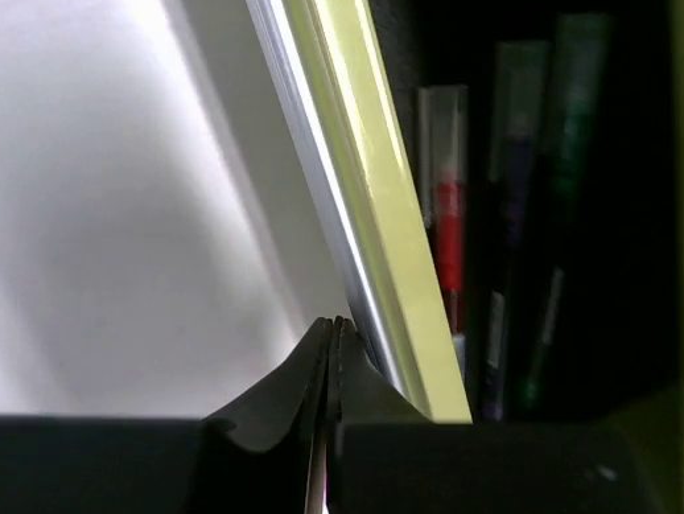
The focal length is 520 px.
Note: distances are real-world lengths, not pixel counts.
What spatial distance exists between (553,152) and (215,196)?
0.397 ft

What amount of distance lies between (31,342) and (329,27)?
5.75 inches

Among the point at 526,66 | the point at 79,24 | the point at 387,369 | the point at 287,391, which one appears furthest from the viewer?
the point at 526,66

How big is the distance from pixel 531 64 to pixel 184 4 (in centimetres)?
11.4

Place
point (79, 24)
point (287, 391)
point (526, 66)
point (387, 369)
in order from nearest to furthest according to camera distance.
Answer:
1. point (287, 391)
2. point (387, 369)
3. point (79, 24)
4. point (526, 66)

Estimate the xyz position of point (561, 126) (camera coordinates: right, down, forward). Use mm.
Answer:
(78, -47, 183)

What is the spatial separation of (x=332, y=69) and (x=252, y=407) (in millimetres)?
64

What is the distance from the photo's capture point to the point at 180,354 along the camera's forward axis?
190mm

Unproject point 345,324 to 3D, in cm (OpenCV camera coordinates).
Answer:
(0.1, 1.8, 13.7)

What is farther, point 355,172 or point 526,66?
point 526,66

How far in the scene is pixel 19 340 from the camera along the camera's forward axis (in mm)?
173

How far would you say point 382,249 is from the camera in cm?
11.2

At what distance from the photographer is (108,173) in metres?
0.166

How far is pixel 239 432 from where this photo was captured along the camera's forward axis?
71 millimetres

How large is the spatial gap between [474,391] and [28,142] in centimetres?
18.6

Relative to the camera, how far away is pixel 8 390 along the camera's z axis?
177mm

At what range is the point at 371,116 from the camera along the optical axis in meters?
0.105

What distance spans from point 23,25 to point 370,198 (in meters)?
0.116

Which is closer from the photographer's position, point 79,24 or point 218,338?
point 79,24

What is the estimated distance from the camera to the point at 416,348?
12.0cm

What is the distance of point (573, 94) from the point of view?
180 mm

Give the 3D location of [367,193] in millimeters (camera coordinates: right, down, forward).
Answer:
(5, -13, 108)

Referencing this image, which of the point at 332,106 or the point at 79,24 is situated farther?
the point at 79,24
